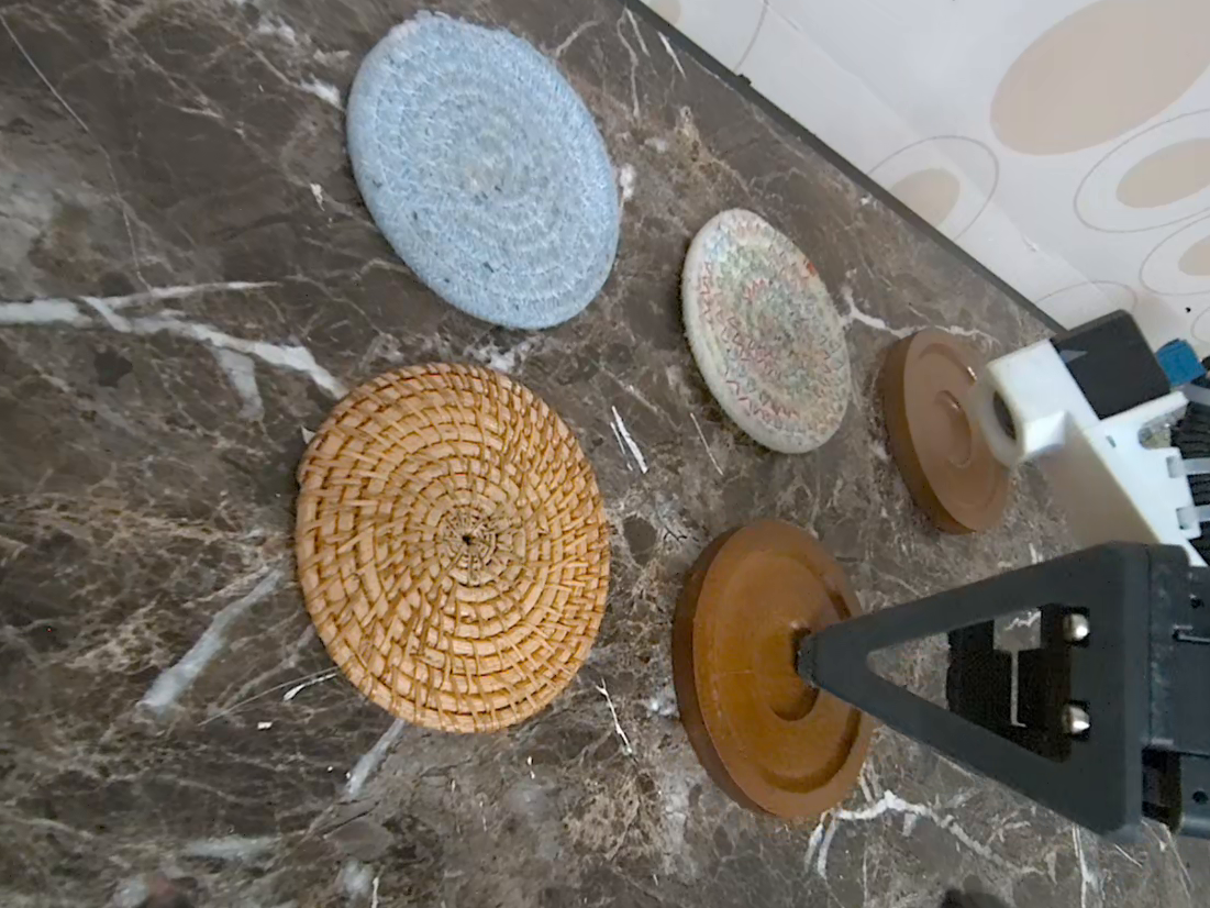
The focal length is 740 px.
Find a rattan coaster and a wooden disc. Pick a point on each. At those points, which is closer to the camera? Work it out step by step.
Rattan coaster: pixel (451, 529), depth ~ 22.4 cm
Wooden disc: pixel (780, 740), depth ~ 28.3 cm
Depths: 22.4 < 28.3
Answer: rattan coaster
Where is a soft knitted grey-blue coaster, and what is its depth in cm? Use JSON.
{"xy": [480, 157], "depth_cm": 25.4}
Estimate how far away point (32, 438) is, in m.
0.17
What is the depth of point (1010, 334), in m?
0.51
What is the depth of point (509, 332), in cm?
25.7
